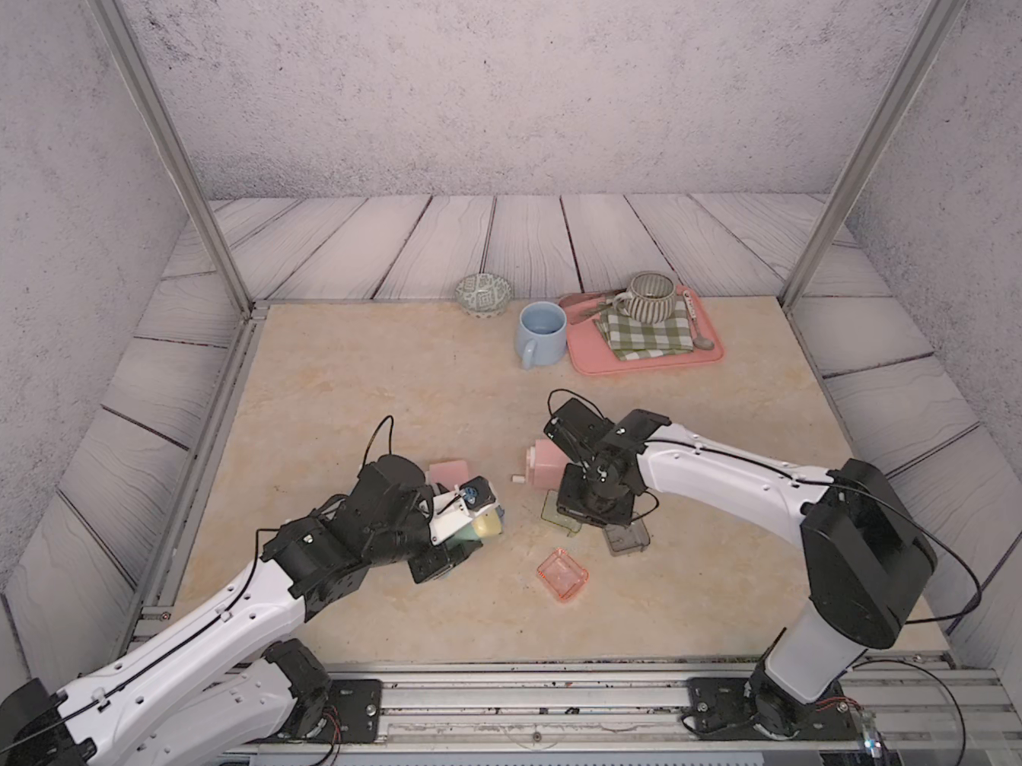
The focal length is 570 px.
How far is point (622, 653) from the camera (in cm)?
79.5
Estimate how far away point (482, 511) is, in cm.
66.6
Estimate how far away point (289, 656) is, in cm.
66.9
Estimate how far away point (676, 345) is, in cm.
113.2
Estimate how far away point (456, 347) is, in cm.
116.1
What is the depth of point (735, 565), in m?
0.873
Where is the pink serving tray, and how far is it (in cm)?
(587, 353), 114.0 cm
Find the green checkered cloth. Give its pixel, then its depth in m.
(628, 339), 1.147 m
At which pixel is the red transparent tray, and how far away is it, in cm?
(558, 570), 87.0 cm
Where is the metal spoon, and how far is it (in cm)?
(702, 344), 114.4 cm
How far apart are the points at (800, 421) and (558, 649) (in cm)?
60.3
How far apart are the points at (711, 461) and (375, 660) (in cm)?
54.4
